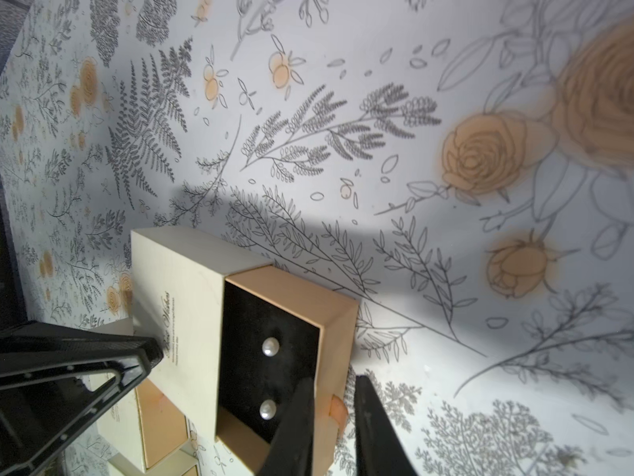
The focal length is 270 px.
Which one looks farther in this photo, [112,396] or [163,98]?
[163,98]

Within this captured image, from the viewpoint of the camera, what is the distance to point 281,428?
0.072m

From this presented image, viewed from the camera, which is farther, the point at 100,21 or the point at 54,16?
the point at 54,16

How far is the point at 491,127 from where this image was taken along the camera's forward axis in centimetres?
9.0

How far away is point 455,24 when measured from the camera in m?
0.094

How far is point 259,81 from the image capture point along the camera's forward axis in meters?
0.149

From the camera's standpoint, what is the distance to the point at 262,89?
0.149 meters

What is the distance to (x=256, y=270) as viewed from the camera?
14.5 centimetres

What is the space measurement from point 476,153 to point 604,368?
7.7 centimetres

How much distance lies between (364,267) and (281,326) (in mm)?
50

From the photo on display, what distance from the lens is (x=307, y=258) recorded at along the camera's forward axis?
5.62 inches

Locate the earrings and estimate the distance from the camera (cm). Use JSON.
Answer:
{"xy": [271, 348], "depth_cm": 13.0}

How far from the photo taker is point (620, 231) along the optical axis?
75 mm

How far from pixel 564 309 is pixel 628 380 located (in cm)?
2.5

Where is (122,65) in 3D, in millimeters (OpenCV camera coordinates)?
(-161, -134, 233)

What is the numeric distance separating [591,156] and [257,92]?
0.483 feet

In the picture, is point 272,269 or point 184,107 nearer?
point 272,269

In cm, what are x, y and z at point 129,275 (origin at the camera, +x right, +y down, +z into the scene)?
(-18.1, 3.4, 26.9)
